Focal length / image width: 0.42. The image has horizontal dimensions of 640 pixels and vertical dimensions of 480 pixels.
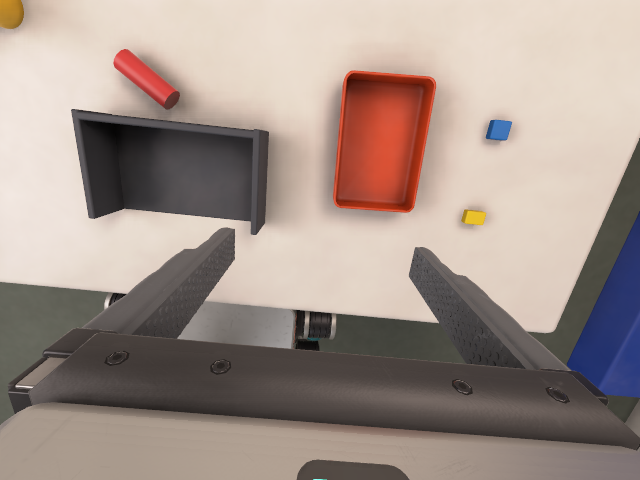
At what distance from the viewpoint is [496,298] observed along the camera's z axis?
1.414 ft

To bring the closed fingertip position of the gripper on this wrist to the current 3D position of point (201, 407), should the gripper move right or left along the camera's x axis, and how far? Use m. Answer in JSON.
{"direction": "left", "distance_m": 0.027}

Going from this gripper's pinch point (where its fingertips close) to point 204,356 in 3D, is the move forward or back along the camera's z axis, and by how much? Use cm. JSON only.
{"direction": "back", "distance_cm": 13.8}

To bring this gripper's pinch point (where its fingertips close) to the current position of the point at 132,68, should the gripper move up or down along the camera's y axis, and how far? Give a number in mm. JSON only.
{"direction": "up", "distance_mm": 197}

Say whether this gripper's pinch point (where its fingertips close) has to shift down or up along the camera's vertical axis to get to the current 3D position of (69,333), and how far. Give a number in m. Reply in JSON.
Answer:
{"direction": "down", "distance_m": 0.018}

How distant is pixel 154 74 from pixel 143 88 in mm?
20

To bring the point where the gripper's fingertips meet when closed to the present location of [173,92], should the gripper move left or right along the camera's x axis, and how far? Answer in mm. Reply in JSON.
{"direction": "left", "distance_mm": 170}

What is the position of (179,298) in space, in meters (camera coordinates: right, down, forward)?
(-0.060, 0.025, 0.121)

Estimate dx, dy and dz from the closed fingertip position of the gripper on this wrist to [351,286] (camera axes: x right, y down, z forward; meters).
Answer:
(0.044, 0.060, 0.218)

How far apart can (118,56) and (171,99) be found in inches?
2.45

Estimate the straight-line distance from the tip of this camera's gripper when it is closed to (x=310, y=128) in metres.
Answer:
0.209

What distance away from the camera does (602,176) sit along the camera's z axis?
0.371m

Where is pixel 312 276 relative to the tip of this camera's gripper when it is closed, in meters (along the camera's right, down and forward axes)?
(-0.014, 0.044, 0.213)

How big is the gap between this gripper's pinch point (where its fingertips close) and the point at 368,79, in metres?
0.234

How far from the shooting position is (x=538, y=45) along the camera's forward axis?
32.5cm

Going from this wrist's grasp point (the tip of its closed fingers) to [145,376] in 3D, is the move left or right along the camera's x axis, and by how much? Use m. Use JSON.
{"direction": "left", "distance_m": 0.041}

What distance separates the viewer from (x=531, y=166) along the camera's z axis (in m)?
0.368

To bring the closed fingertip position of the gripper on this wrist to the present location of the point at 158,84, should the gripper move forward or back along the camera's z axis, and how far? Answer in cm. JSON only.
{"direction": "forward", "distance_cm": 11.1}

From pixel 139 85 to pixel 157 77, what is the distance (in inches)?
0.87

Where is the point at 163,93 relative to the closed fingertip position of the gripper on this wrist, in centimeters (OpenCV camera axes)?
(-17.9, -17.4, 11.3)
